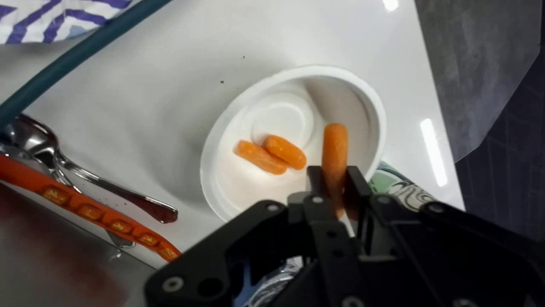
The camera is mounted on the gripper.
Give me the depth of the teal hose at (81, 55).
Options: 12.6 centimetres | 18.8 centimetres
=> 18.8 centimetres
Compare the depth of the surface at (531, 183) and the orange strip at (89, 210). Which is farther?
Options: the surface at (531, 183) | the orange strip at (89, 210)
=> the surface at (531, 183)
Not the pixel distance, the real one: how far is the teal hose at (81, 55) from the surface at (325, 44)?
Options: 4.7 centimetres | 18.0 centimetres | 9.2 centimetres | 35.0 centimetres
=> 18.0 centimetres
